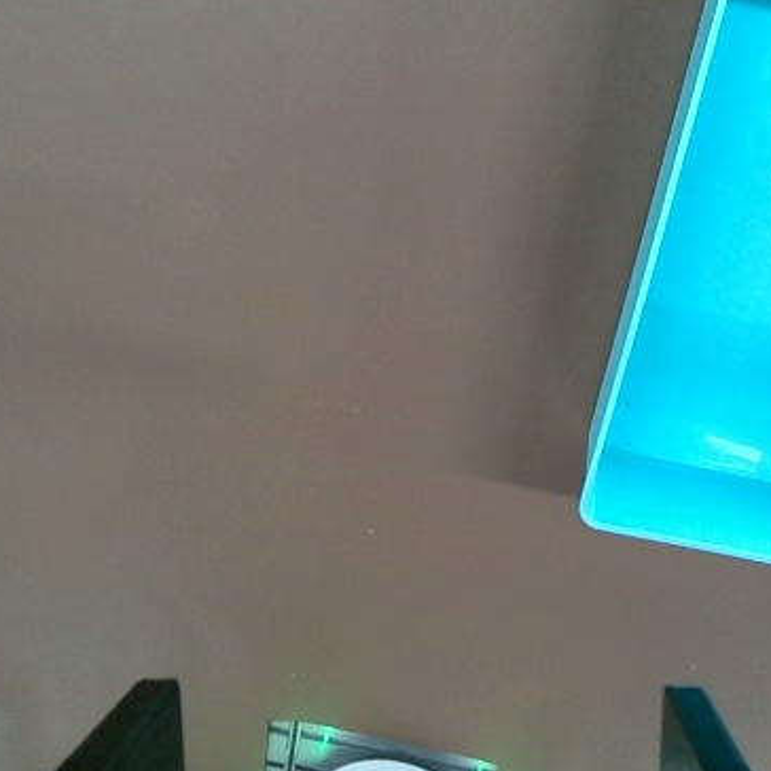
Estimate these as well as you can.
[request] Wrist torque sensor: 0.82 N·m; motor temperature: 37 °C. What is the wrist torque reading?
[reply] The wrist torque reading is 0.82 N·m.
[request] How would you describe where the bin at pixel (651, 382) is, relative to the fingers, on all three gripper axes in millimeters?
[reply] right 128 mm, up 30 mm and forward 399 mm
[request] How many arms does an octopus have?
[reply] An octopus has eight arms.
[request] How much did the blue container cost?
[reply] I can't tell the blue container's price from a photo.
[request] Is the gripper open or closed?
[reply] The gripper is open, with its two fingers far apart.
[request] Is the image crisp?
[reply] No, the image looks somewhat soft and grainy.
